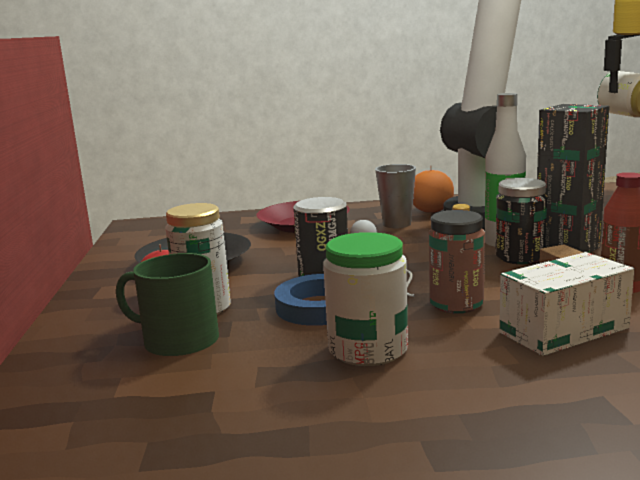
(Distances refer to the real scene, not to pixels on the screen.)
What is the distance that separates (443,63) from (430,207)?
2431mm

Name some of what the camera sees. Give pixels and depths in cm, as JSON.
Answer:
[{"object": "bottle", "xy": [623, 225], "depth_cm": 85.5}, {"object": "jar", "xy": [366, 298], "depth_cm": 70.4}]

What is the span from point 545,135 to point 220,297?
1.682 ft

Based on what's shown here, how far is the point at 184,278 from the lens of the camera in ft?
2.50

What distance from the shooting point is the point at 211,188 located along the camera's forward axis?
3251 mm

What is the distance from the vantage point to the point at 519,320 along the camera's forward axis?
2.477ft

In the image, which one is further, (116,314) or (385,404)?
(116,314)

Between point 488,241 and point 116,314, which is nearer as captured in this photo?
point 116,314

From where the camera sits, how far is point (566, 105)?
1014mm

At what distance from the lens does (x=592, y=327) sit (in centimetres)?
75.5

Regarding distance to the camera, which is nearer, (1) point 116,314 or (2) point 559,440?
(2) point 559,440

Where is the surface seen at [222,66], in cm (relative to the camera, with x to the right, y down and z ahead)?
(-43.8, -77.9, 312.4)

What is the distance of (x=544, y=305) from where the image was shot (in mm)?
715

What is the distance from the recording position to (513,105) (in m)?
1.03

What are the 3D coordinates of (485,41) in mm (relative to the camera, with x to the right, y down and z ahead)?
(267, -320, 1121)

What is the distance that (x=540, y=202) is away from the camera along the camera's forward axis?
971mm

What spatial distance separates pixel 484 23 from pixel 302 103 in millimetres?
2229

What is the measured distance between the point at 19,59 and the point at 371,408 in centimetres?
78.6
